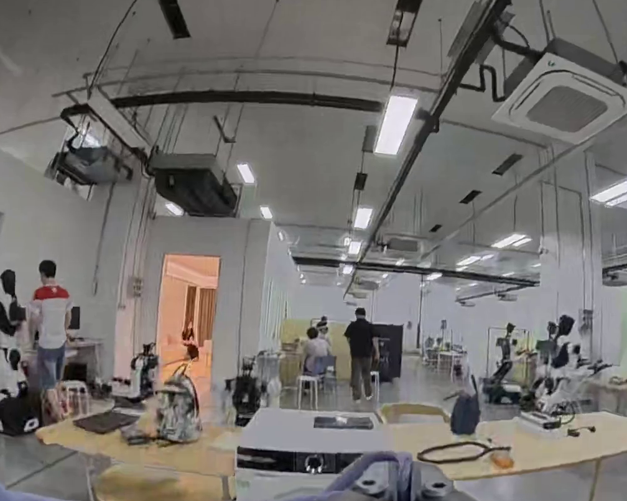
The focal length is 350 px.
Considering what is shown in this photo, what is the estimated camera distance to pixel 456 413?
164.0 centimetres

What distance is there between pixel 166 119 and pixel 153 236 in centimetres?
217.2

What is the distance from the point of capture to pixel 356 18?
418.2 cm

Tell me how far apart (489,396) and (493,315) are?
6.294ft

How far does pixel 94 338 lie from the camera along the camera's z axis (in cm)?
527.6

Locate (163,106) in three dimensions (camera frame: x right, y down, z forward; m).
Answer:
(-2.802, -2.636, 5.936)

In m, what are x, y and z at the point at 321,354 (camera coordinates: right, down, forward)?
(0.097, 1.727, 5.762)

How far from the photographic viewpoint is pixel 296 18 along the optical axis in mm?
4280

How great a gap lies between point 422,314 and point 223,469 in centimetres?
764.6

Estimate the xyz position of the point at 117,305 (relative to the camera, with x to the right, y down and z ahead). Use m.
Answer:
(-3.351, 0.766, 5.463)

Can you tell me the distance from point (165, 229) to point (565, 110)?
6.483 m

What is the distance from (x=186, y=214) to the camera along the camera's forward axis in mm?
6633

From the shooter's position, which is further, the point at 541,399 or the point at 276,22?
the point at 276,22

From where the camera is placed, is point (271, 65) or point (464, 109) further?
point (464, 109)

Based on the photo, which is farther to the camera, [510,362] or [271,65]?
[510,362]

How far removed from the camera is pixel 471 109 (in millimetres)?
5543

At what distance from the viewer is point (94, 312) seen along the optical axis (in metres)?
5.388

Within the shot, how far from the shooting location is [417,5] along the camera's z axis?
3749mm

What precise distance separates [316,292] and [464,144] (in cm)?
485.6

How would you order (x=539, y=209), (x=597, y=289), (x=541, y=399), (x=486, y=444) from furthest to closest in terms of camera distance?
(x=539, y=209) → (x=597, y=289) → (x=541, y=399) → (x=486, y=444)

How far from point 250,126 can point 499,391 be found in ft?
23.524

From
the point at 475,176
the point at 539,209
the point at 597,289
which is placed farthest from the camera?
the point at 475,176

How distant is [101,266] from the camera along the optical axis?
220.46 inches
